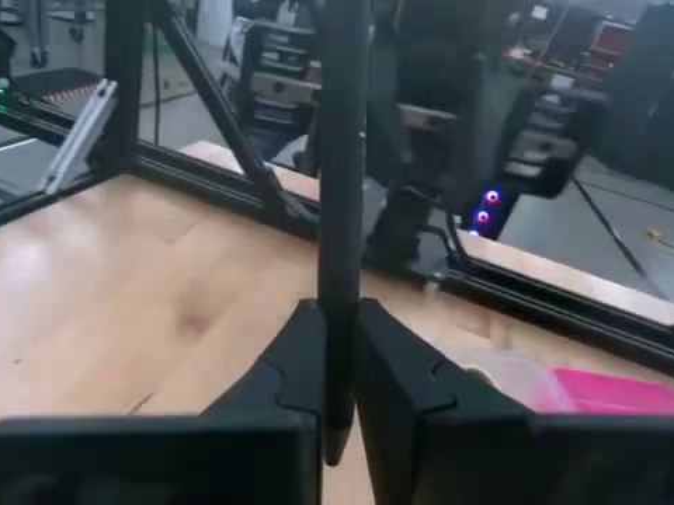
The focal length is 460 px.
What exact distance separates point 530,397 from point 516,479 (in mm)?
368

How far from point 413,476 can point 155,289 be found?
0.36 metres

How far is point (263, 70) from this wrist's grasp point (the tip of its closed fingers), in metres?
0.18

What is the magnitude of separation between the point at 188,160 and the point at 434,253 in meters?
0.33

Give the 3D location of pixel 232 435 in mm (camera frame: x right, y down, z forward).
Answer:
(-8, 14, 33)

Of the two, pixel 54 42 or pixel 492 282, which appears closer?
pixel 492 282

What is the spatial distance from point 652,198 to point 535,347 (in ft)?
15.84

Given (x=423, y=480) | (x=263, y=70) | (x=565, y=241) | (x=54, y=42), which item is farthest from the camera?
(x=54, y=42)

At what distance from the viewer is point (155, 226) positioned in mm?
469

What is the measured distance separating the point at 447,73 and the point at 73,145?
422 mm

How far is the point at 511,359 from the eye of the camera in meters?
0.38

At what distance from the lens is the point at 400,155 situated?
7.56 inches

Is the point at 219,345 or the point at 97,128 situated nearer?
the point at 219,345

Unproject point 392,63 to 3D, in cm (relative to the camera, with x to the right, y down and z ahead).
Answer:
(2.7, -9.3, 22.7)

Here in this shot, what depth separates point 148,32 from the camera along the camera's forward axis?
48.1cm

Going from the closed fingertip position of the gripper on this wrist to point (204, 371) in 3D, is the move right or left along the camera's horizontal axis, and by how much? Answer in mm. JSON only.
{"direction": "left", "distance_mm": 97}

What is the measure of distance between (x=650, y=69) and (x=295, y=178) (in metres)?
4.99

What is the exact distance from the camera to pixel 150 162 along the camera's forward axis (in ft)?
1.83

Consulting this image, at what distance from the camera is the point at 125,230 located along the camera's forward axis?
1.464 feet

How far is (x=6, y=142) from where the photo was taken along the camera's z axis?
2202 mm

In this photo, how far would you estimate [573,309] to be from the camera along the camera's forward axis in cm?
52.6

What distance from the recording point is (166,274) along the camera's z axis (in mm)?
405

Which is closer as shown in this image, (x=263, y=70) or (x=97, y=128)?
(x=263, y=70)

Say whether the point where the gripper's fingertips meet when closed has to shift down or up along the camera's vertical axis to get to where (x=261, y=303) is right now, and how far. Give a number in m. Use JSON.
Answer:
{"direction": "down", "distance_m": 0.028}

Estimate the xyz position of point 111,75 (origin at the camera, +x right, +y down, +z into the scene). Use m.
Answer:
(-0.258, -0.203, 0.497)

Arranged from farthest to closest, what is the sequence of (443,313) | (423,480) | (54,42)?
(54,42), (443,313), (423,480)

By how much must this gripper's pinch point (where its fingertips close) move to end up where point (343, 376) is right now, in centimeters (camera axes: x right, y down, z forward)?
(0.0, 0.9, -1.0)
